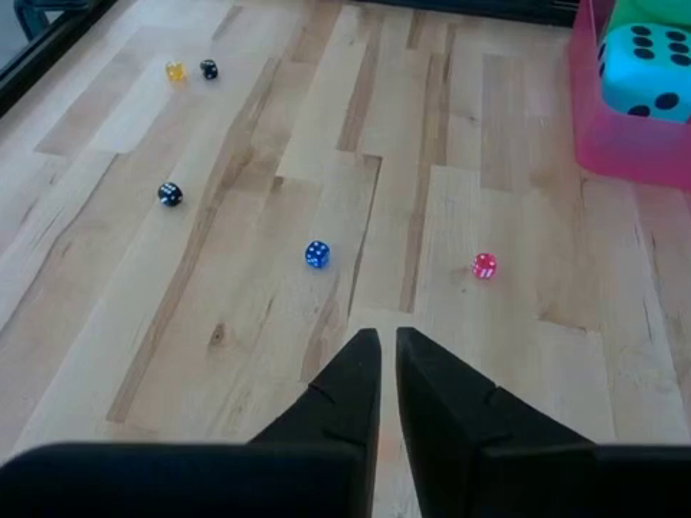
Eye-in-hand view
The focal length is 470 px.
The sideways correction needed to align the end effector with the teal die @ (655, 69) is 9.4 inches to the right.
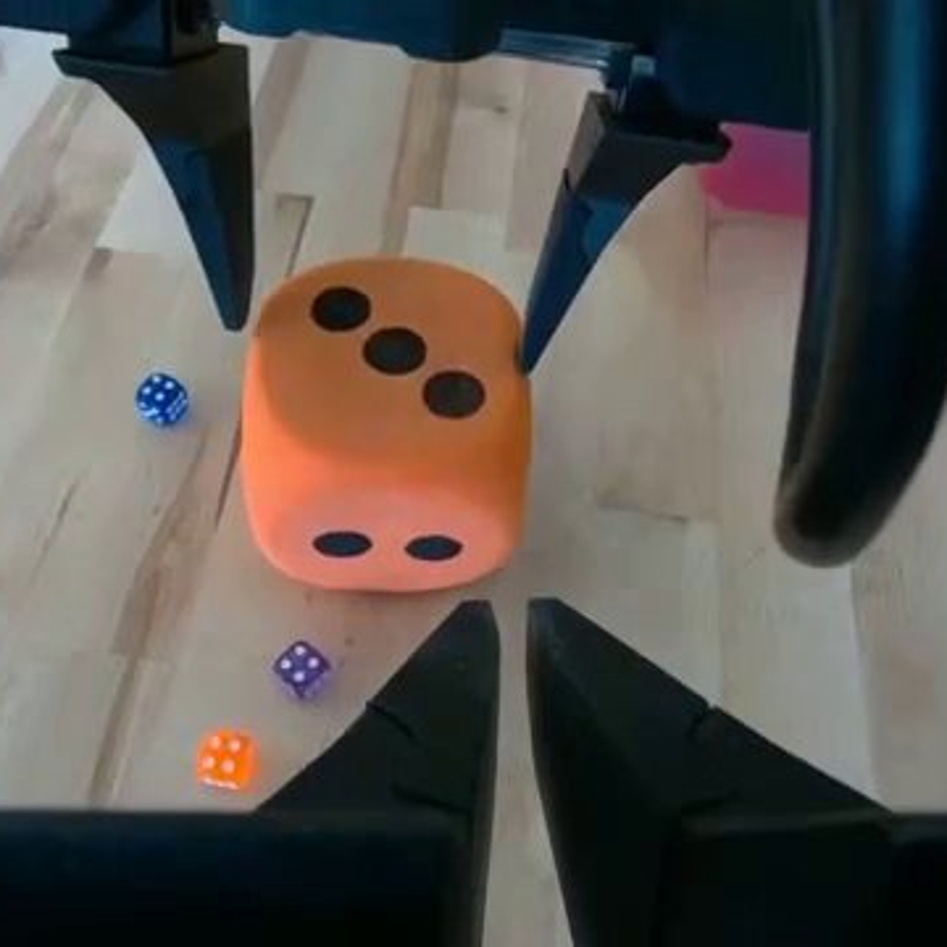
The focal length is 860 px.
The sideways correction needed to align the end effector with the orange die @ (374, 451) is 1.0 inches to the left.
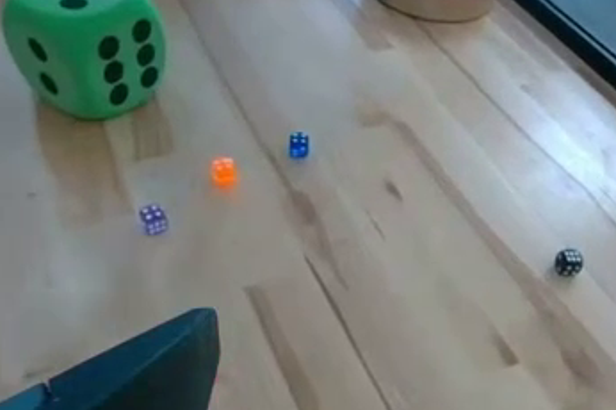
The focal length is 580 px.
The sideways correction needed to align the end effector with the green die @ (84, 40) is 8.2 inches to the left.
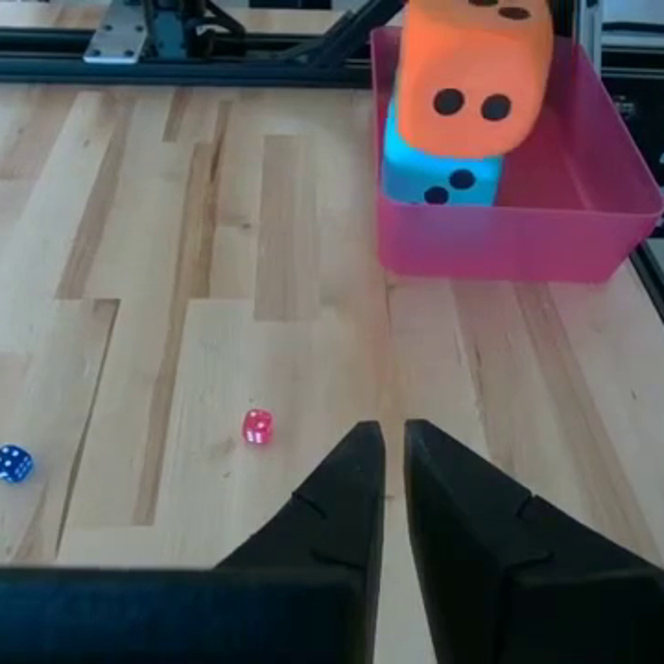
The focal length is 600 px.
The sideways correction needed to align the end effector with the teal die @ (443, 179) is 2.3 inches to the right.
